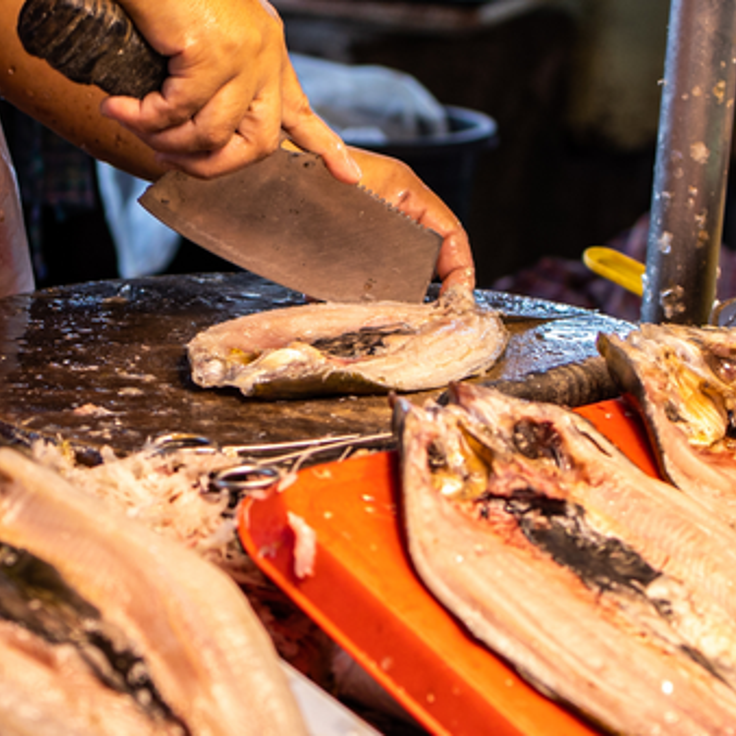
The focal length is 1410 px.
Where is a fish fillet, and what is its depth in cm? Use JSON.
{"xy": [349, 349], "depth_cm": 89.4}
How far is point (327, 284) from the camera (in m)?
0.996
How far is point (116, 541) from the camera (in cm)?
59.9
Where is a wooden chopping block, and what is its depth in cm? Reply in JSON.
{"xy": [146, 373], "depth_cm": 86.1}
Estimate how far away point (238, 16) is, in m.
0.837
